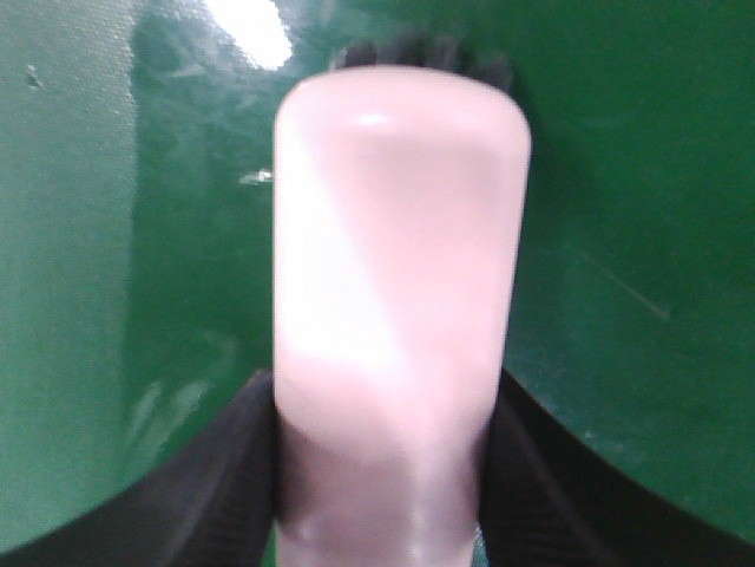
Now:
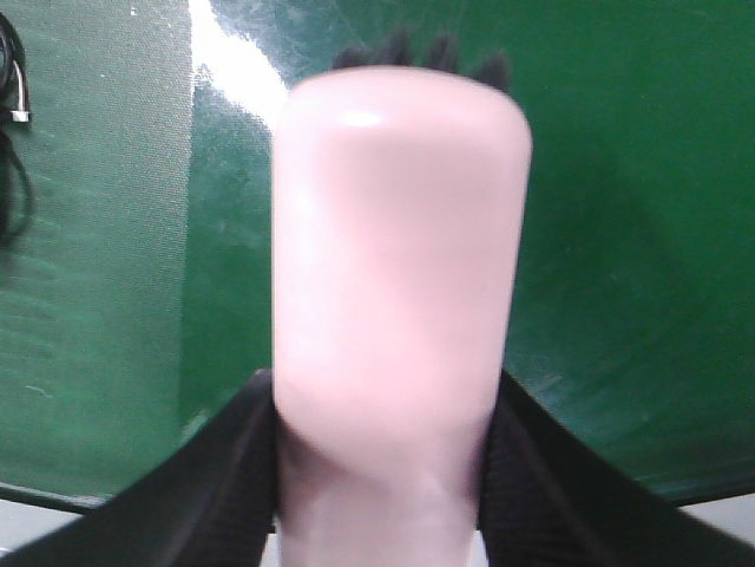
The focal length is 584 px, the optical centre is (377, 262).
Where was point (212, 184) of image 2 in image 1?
[164, 348]
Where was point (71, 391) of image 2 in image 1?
out of view
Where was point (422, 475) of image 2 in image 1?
on the gripper
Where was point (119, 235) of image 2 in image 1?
[18, 399]
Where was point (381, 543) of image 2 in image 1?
moved
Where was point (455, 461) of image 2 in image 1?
on the gripper
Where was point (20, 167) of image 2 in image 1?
out of view
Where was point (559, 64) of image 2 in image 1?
[730, 244]
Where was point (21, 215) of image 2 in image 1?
out of view
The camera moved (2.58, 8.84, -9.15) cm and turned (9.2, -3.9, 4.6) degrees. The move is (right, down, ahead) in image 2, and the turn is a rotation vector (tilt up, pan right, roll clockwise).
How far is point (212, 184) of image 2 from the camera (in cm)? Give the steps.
In image 1: (164, 348)
Lens distortion: small
Corrected for the turn = (164, 348) rotated by (-9.2, 3.9, -4.6) degrees = (212, 460)
Shift in y = 460 - 184 = 276 px
Pixels from centre = 460 - 262 = 198 px
Depth = (focal length * move down - pixels from centre * move ahead) / shift = (584 * 8.84 - 198 * (-9.15)) / 276 = (5162.56 - (-1811.7)) / 276 = 6974.26 / 276 = 25.3 cm
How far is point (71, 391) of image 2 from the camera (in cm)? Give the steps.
In image 1: out of view, so can't triangulate
Depth by eye: about 28.2 cm
